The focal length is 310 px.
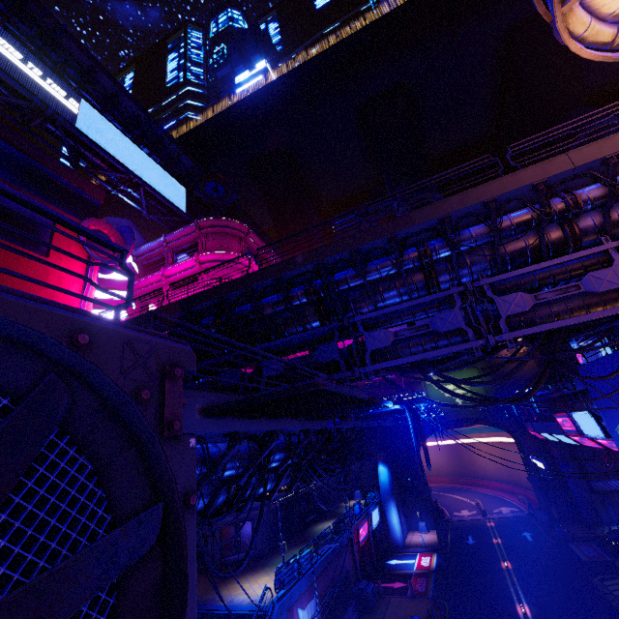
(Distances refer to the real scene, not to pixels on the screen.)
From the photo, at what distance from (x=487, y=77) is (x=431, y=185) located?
25210 mm

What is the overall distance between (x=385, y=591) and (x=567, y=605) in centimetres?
1252

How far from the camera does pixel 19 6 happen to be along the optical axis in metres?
24.5

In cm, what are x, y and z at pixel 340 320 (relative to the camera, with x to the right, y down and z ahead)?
(147, 52, 1450)

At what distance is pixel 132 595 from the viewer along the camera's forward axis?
2.52 meters

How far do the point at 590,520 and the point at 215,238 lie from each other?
49262 mm

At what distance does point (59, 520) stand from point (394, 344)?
11.8 meters

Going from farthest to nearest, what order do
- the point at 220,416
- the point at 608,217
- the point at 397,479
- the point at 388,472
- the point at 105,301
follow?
the point at 397,479 → the point at 388,472 → the point at 105,301 → the point at 608,217 → the point at 220,416

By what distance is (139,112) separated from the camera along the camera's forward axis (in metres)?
32.8

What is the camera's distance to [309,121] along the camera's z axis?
195 ft

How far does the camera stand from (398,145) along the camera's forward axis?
2307 inches

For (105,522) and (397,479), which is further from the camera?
(397,479)

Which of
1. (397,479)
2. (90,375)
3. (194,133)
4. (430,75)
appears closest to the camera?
(90,375)

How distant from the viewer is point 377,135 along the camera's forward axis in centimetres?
5884

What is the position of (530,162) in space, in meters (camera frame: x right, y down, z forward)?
(40.43, -26.81, 56.62)

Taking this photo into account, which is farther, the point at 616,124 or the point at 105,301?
the point at 616,124

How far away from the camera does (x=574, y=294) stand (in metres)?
10.6

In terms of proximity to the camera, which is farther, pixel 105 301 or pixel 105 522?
pixel 105 301

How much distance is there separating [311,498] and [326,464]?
25135 mm

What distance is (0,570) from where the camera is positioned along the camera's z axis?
1.91 meters

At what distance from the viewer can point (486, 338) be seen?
36.3 ft

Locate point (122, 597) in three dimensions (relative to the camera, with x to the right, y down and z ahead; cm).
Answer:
(-151, 232, 250)

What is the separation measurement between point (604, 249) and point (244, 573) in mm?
27362
